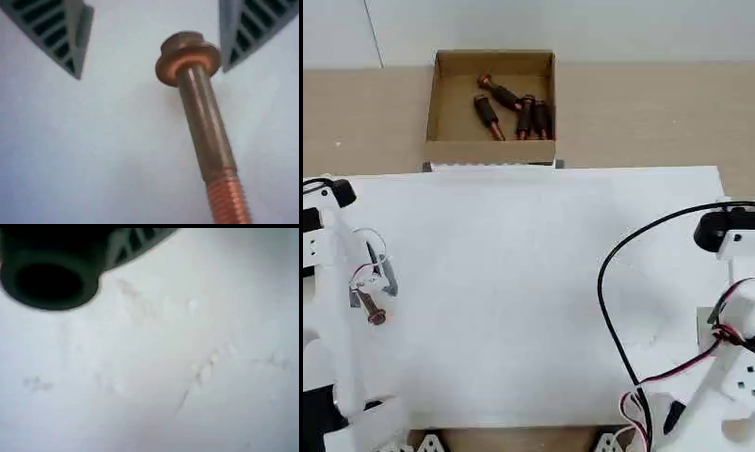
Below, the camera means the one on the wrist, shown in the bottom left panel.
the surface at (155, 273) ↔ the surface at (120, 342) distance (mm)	68
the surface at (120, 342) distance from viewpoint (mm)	221
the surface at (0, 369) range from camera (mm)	214
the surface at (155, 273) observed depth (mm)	215
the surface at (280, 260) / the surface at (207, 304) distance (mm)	78
